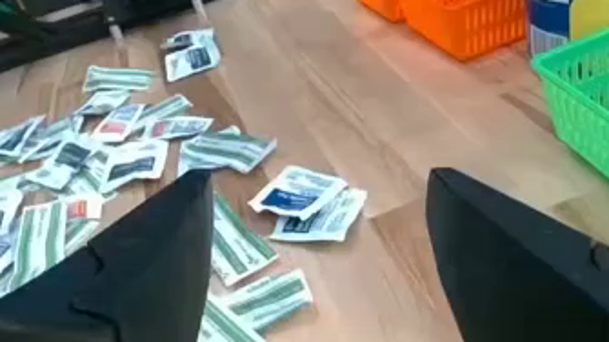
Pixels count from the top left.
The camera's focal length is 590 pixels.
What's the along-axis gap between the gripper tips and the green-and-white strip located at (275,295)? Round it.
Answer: 7 inches
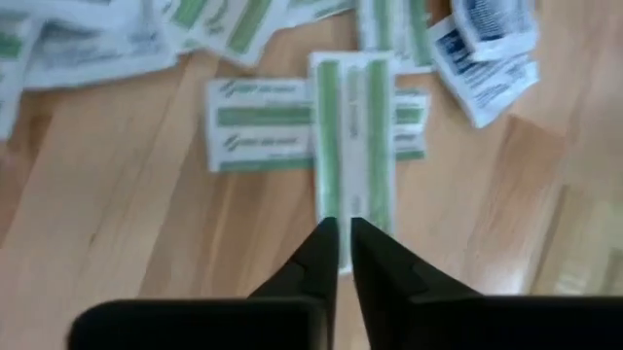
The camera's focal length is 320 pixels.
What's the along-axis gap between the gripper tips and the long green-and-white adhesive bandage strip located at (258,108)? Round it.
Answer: 1 inch
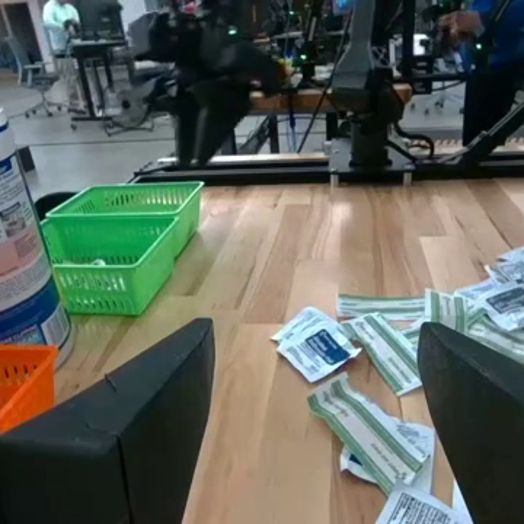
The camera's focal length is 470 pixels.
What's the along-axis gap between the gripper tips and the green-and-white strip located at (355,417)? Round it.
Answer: 6 inches
